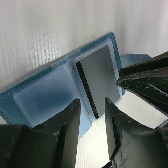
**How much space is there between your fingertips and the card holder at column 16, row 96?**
74 mm.

